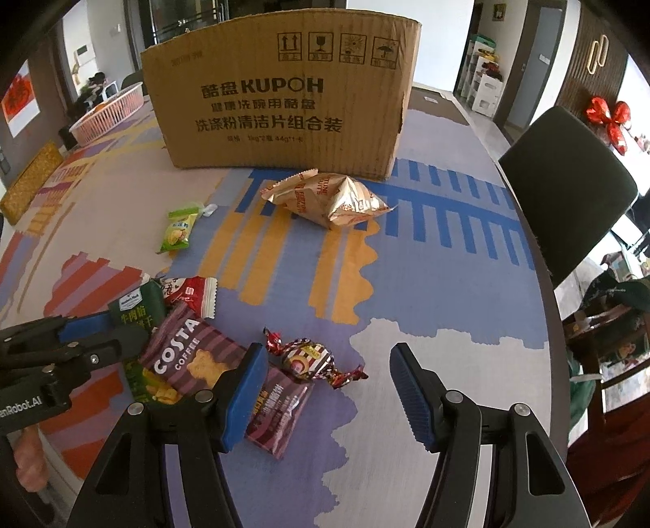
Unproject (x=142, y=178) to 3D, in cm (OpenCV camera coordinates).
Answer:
(-23.0, -12.5, 22.6)

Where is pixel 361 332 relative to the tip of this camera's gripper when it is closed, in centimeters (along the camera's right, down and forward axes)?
(1.8, -0.5, 1.6)

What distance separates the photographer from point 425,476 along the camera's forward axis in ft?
0.331

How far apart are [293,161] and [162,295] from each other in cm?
15.7

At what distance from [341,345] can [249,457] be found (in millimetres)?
84

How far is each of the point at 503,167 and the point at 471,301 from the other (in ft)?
2.203

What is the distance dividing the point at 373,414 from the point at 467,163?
28.9 cm

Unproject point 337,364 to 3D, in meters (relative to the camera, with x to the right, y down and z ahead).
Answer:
(0.005, 0.048, 0.136)

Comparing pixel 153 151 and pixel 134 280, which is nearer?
pixel 134 280

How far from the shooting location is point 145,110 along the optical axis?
39.3 centimetres

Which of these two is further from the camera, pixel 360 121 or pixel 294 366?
pixel 360 121

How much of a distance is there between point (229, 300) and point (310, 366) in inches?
2.83

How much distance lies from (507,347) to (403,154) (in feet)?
0.715

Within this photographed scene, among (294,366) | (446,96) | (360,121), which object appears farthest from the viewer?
(446,96)

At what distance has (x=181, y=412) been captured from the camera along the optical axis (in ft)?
0.211

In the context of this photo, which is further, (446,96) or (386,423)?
(446,96)

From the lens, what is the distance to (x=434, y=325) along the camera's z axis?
0.149 meters

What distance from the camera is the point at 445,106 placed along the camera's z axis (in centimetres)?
36.9

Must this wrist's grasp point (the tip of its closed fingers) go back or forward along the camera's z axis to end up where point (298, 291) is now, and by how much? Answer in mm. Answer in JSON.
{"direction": "forward", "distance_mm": 29}

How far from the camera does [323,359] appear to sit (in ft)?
0.394

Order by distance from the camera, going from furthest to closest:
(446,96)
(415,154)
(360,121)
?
(446,96) → (415,154) → (360,121)

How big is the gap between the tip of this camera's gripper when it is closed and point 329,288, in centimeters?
4.3

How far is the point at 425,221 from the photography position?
0.193 m

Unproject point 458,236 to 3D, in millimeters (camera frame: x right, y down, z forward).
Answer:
(108, -36, 187)

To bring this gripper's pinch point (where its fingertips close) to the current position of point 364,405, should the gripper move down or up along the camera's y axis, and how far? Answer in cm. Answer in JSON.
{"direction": "down", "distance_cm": 3.2}

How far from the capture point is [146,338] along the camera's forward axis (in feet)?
0.371

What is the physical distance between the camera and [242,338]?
0.462 feet
